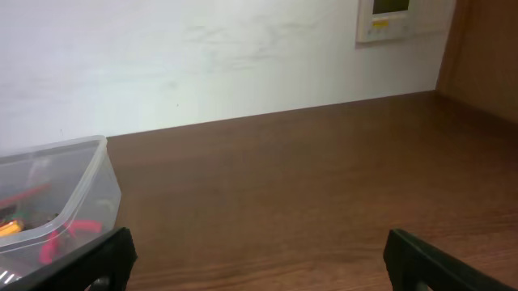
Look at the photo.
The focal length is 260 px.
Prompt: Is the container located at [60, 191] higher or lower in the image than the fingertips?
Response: higher

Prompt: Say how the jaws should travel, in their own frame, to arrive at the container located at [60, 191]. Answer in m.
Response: 0.291 metres left / 0.150 metres down / 0.245 metres forward

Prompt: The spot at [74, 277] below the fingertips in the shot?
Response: yep

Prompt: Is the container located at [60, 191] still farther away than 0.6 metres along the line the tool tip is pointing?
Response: nope

